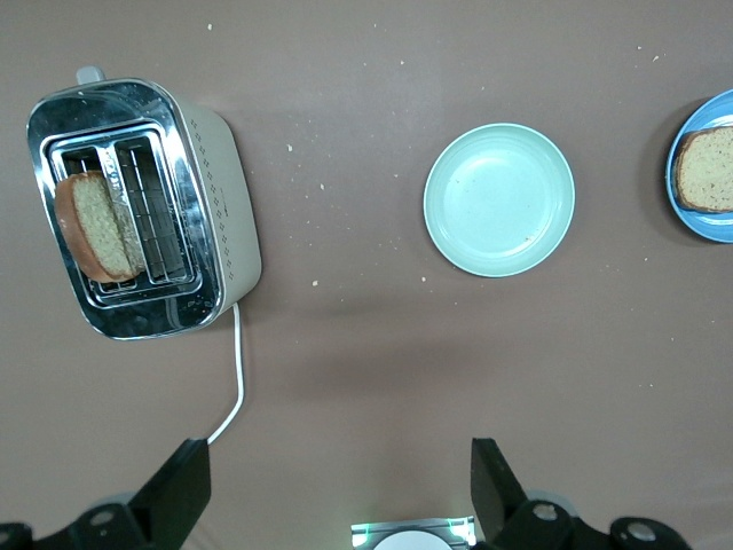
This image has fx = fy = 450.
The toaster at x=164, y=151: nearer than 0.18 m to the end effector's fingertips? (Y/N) N
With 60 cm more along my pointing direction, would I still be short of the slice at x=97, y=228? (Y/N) N
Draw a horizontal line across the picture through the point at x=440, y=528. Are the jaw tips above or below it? Above.
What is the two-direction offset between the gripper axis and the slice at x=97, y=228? 9.3 in to the left, 3.4 in up.
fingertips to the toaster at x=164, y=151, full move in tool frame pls 7.2 in to the left, 6.3 in up, 10.4 in forward.
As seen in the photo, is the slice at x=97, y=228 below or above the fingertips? Above.
